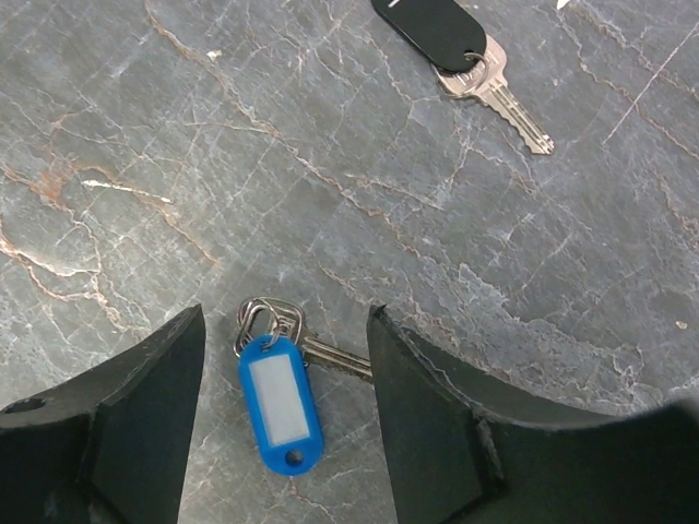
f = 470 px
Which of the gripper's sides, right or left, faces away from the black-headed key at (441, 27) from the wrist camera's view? left
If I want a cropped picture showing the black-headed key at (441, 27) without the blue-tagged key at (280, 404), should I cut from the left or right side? left
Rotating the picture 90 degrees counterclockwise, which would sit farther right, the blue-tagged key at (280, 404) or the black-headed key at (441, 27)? the blue-tagged key
